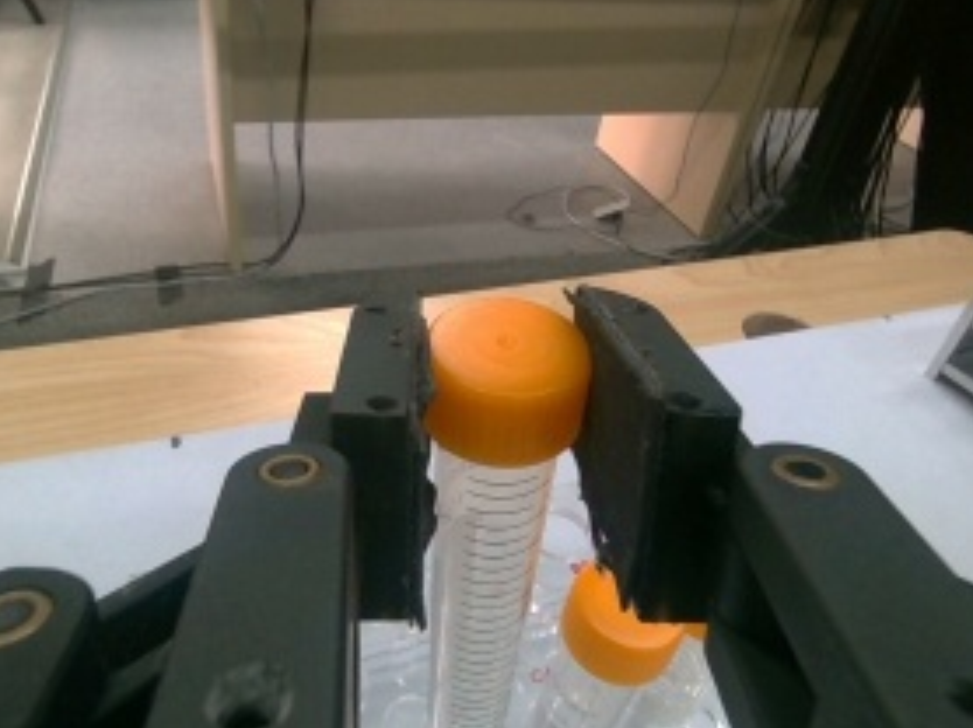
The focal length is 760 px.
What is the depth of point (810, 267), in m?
0.515
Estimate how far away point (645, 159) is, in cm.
210.2
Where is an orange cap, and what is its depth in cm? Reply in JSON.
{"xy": [624, 649], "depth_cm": 12.9}
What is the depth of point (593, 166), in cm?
220.7
